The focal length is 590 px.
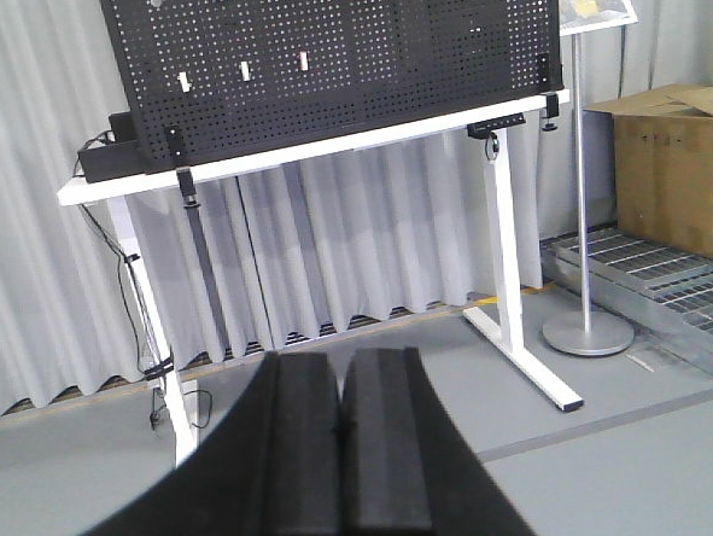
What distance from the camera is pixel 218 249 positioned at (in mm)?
1999

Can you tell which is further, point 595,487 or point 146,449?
point 146,449

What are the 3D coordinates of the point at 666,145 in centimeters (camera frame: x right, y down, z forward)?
(99.0, -39.3, 191.6)

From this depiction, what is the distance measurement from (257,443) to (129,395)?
2.157m

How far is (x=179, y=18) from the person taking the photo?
1169 mm

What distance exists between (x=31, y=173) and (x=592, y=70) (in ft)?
6.636

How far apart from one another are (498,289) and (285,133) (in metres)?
0.901

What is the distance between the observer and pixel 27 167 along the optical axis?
1806mm

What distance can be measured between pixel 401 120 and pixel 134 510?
133.0cm

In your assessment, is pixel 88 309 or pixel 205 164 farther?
pixel 88 309

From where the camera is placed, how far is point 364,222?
82.51 inches

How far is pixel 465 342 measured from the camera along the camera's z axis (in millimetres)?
2061

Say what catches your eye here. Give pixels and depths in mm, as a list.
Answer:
- toggle switch [155,0]: 1148 mm

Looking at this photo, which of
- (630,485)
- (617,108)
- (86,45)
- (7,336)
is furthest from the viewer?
(617,108)

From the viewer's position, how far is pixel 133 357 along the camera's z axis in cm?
207.8

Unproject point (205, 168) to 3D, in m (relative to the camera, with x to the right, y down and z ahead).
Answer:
(-0.321, -0.212, 1.247)

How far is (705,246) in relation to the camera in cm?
189.2

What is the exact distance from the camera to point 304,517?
0.256ft
